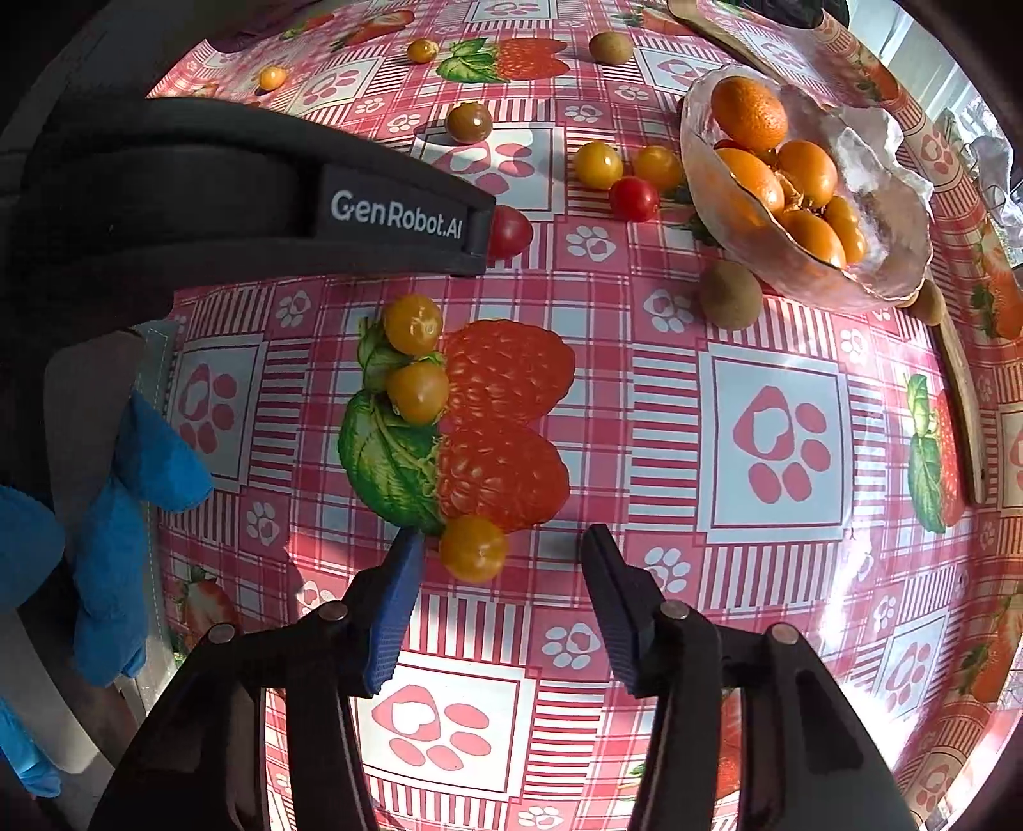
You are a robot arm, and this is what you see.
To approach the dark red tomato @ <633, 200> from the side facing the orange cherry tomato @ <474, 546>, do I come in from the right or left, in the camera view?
left
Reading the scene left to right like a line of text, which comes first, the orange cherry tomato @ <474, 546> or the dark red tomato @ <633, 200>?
the orange cherry tomato
